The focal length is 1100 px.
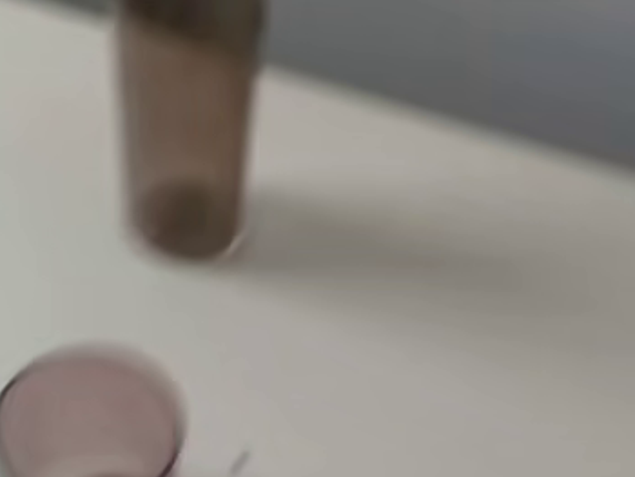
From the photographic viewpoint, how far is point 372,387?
0.535 metres

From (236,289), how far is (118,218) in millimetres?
75

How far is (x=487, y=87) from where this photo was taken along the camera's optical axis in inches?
30.29

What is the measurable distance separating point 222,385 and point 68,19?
278 millimetres

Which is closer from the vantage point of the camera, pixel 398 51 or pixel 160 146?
pixel 160 146

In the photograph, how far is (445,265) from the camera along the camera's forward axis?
59.5cm

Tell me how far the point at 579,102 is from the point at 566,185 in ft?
0.408

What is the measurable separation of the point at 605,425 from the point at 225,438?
0.185m

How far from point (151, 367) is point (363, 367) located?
103 millimetres

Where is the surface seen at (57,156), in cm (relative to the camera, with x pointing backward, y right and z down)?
(-59.9, -14.2, -4.5)

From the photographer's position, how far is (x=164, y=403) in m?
0.408

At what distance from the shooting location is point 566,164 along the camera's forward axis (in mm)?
663

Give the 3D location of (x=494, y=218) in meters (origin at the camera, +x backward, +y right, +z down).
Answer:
(-0.624, 0.099, -0.011)

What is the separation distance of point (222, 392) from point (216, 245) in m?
0.083

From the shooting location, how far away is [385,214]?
61.2 cm

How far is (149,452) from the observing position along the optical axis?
1.442ft

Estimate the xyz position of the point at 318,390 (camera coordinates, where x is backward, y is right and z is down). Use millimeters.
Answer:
(-528, 0, 73)

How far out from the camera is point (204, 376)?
1.718ft

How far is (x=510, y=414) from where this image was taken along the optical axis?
539mm

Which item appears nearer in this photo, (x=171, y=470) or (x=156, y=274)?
(x=171, y=470)
